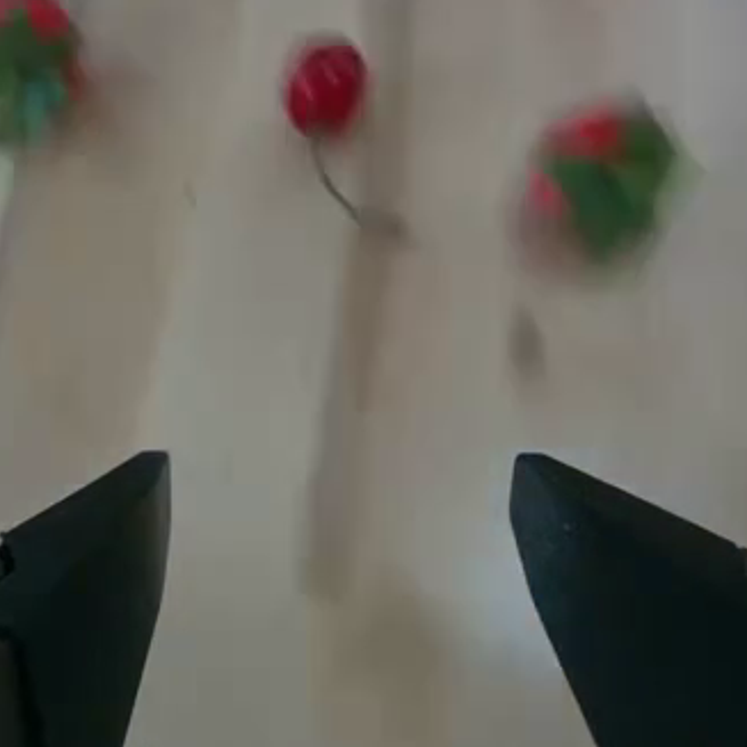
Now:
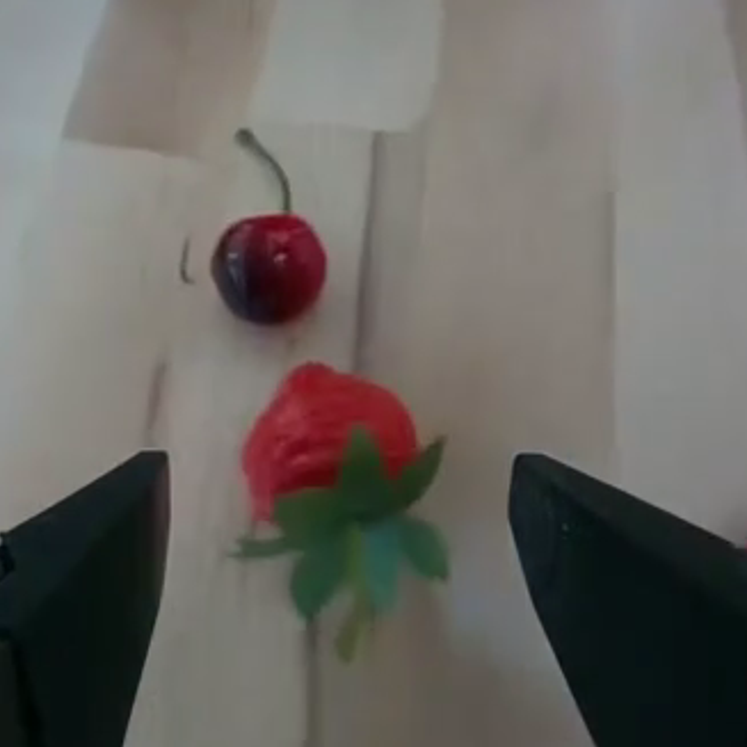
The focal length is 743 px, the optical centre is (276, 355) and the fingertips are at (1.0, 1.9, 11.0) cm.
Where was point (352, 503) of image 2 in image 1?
[16, 56]
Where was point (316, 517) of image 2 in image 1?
out of view
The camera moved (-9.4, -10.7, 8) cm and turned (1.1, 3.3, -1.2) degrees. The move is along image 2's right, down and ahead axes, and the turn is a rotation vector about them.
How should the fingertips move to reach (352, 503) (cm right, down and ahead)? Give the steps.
Match in image 1: (16, 56)
Lens distortion: small
Corrected for the turn = (16, 56) rotated by (-1.1, -3.3, 1.2) degrees = (-25, 60)
Disparity in y = 60 - 503 = -443 px
Pixels from centre = 60 - 355 = -295 px
Depth = (focal length × move down - pixels from centre × move ahead) / disparity = (743 × (-10.7) - (-295) × 8) / (-443) = (-7950.1 - (-2360)) / (-443) = -5590.1 / (-443) = 12.6 cm
Right of the camera = (x - centre x) × depth / focal length = (352 - 276) × 12.6 / 743 = 1.3 cm
Down from the camera = (y - centre y) × depth / focal length = (503 - 355) × 12.6 / 743 = 2.5 cm
From the fingertips = (right, down, depth) - fingertips = (1.3, 2.5, 12.6) - (1.0, 1.9, 11.0) = (0.3, 0.6, 1.6) cm
Between the fingers? maybe
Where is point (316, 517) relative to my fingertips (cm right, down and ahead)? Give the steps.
Match in image 1: out of view, so can't triangulate
Estimated depth ≈ 12.2 cm
Right of the camera = (x - centre x) × depth / focal length = (316 - 276) × 12.2 / 743 = 0.7 cm
Down from the camera = (y - centre y) × depth / focal length = (517 - 355) × 12.2 / 743 = 2.7 cm
From the fingertips = (right, down, depth) - fingertips = (0.7, 2.7, 12.2) - (1.0, 1.9, 11.0) = (-0.3, 0.8, 1.2) cm
Between the fingers? maybe
